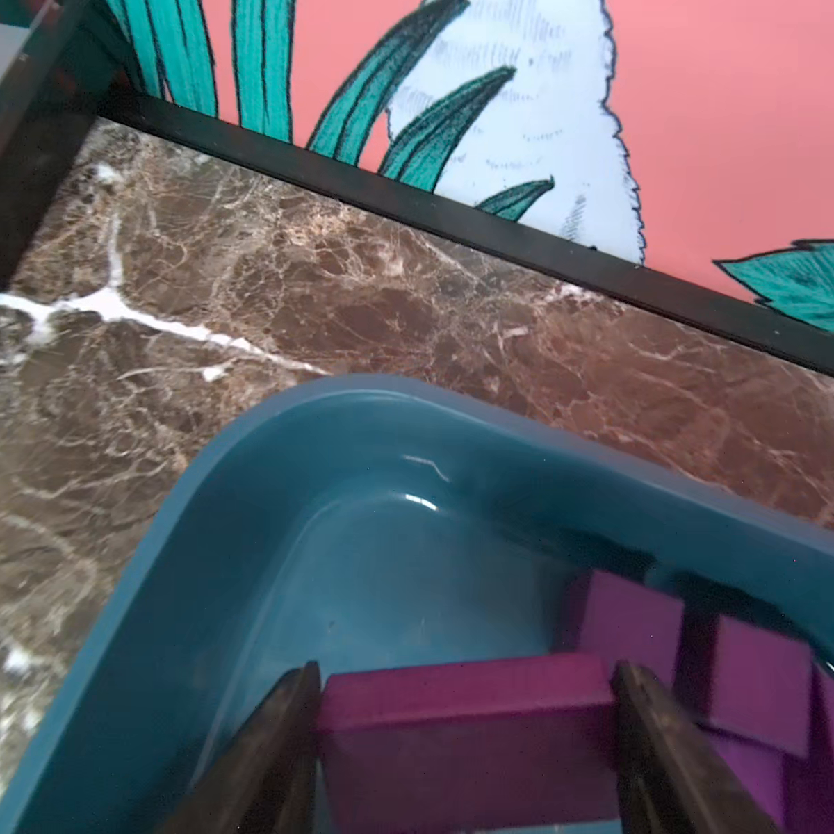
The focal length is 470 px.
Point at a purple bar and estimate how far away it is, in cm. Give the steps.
Position in the image: (461, 745)
Edges: (321, 760), (613, 734)
Size in pixels = √((613 - 321)² + (760 - 734)²) = 293 px
True size ≈ 5.4 cm
Depth = focal length · true size / size in pixels = 470 · 5.4 / 293 = 8.7 cm
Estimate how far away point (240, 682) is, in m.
0.154
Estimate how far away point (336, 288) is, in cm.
20.9
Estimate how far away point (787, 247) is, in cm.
21.2
